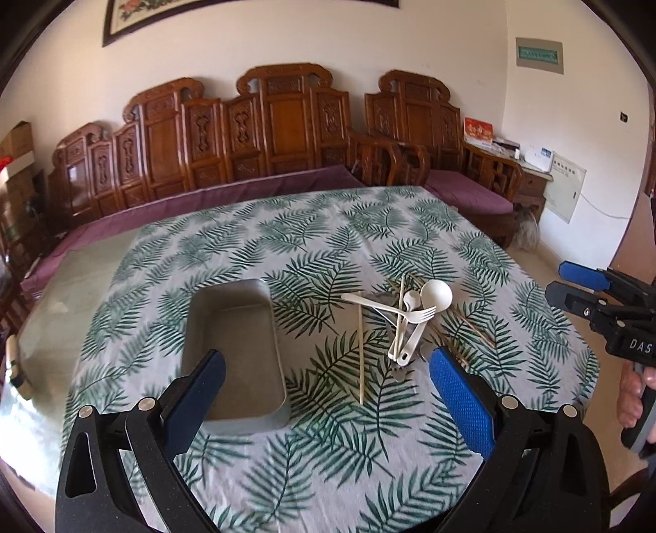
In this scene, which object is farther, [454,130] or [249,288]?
[454,130]

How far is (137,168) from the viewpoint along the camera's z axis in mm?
1025

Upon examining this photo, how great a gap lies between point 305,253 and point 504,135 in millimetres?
2084

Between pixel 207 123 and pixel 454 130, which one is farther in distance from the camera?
pixel 454 130

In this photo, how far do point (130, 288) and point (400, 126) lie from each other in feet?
5.012

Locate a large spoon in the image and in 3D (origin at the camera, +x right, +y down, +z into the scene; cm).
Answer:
(436, 296), at (18.1, 2.8, 39.1)

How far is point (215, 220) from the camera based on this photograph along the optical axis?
0.628m

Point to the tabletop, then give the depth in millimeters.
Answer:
(328,463), 217 millimeters

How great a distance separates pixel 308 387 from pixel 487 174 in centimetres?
155.5

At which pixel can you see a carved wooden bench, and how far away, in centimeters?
(283,131), 116.8 centimeters

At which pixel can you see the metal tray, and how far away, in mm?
[235,352], 324 mm

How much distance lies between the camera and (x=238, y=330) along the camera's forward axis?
13.89 inches

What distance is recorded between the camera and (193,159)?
1.109 meters

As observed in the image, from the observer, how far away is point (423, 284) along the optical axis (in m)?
0.431

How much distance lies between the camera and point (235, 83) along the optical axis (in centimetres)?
99.7

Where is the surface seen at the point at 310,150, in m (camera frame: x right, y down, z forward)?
(-0.095, -0.700, 1.244)

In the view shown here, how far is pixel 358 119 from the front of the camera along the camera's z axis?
1.266 metres

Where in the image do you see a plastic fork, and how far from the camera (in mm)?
(388,306), 369 mm

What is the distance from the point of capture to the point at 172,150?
3.456 ft

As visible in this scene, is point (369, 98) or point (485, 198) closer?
point (485, 198)

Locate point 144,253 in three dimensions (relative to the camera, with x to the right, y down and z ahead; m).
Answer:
(-0.471, -0.066, 0.520)

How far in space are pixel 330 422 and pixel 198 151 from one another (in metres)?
1.383
